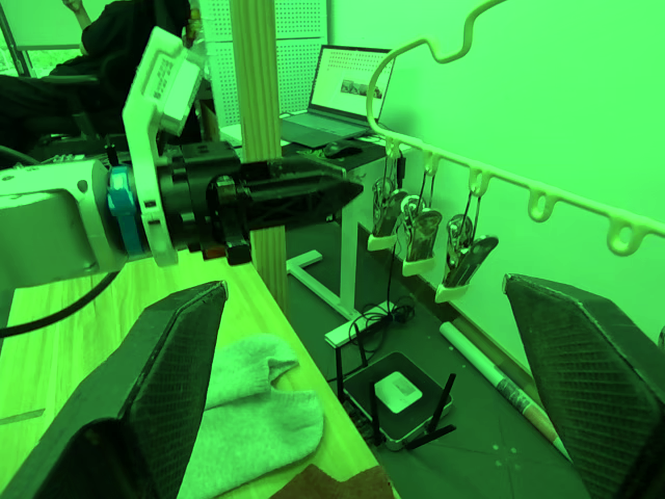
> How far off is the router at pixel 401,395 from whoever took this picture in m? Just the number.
1.054
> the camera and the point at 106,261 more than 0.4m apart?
Nope
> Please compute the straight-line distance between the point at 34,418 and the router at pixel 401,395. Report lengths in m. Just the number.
0.854
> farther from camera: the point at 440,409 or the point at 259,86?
point at 440,409
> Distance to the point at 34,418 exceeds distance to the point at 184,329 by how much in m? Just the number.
0.293
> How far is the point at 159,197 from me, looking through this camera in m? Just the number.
0.199
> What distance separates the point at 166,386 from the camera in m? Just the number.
0.069
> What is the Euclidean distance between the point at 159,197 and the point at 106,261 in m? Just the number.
0.042
